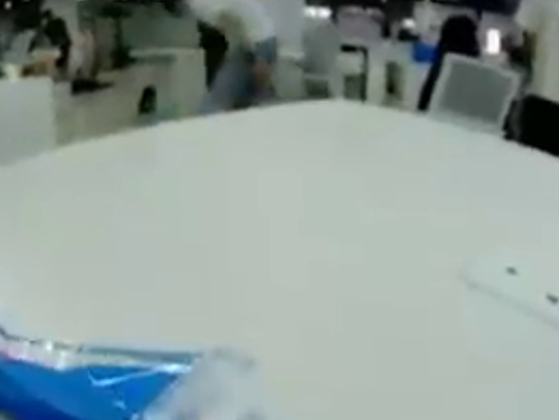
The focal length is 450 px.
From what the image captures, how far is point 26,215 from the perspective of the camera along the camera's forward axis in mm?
300

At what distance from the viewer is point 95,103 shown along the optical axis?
4.721m

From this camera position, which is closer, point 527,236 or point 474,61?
point 527,236

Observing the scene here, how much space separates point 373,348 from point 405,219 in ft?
0.536

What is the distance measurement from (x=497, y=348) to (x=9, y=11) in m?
5.451

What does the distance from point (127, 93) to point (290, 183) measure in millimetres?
5011

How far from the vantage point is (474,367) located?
178mm

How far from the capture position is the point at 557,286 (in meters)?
0.258

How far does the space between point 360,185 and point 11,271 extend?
28.8 cm

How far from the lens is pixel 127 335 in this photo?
17.9 centimetres

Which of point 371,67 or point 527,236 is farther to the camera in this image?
point 371,67

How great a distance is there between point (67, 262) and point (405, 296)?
18.6cm

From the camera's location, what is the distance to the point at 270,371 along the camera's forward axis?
0.546 ft

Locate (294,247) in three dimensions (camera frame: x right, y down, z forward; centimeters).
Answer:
(0.9, 2.2, 27.0)

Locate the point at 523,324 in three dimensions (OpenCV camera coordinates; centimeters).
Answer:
(13.3, 5.2, 21.3)

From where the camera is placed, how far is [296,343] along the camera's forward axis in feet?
0.605

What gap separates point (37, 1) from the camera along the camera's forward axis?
4.256 m

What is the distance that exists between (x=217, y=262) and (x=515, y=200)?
0.328 metres

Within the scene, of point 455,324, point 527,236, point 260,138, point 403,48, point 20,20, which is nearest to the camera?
point 455,324

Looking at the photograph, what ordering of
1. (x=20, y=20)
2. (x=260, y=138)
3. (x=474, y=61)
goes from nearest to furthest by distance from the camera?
(x=260, y=138), (x=474, y=61), (x=20, y=20)

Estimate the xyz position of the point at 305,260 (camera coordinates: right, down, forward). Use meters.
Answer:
(0.015, 0.028, 0.257)

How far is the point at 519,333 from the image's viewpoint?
20.5 centimetres

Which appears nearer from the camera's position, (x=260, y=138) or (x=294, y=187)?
(x=294, y=187)
